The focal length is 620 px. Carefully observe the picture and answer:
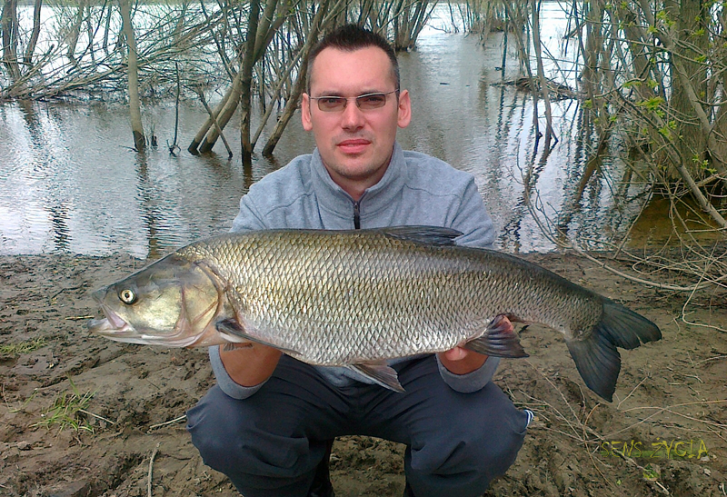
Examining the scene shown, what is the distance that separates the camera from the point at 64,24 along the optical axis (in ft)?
41.4

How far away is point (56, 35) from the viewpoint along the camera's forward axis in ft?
39.9

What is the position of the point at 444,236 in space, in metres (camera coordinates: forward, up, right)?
(2.12, 0.04, 0.28)

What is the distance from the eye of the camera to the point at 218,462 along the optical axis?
2.14 m

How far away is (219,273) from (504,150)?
743 centimetres

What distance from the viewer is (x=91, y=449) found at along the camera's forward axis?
8.36ft

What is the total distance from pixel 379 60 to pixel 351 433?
1483mm

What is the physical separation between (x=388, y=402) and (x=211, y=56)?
12.7 meters

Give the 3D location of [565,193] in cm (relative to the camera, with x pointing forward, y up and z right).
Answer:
(691, 61, 225)

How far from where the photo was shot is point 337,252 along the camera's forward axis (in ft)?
6.66

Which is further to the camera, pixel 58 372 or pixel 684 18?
pixel 684 18

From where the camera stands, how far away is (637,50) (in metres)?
5.58

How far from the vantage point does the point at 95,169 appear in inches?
307

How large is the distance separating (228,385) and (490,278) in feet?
3.16

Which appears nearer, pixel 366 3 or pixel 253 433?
pixel 253 433

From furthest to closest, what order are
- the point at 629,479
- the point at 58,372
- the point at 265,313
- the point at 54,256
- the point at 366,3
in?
the point at 366,3, the point at 54,256, the point at 58,372, the point at 629,479, the point at 265,313

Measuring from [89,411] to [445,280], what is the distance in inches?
69.4

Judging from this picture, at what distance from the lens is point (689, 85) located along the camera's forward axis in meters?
4.11

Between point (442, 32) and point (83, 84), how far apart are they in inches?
798

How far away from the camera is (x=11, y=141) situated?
9156mm

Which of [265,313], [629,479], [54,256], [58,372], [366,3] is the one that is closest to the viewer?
[265,313]

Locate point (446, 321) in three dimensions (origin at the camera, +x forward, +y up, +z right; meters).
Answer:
(2.06, -0.24, 0.28)
